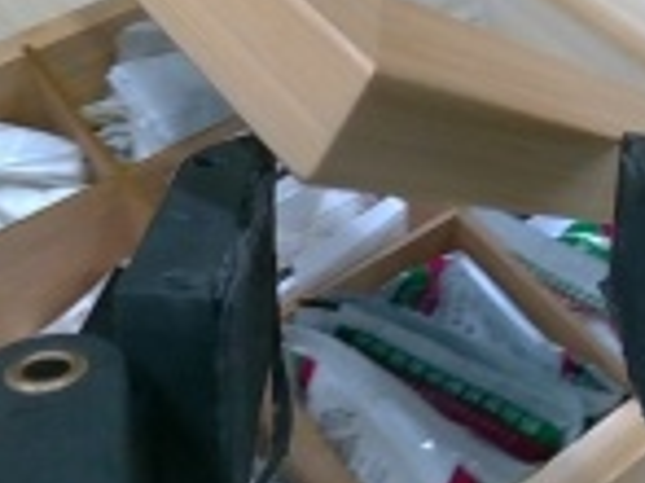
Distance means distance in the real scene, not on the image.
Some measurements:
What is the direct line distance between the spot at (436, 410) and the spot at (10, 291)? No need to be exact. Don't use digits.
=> thirteen centimetres
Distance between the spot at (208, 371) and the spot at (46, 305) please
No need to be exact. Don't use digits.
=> twenty-four centimetres
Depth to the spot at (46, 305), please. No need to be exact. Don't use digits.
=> thirty centimetres
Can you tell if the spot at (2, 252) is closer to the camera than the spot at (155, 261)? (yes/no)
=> no
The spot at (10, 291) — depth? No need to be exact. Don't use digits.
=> twenty-eight centimetres
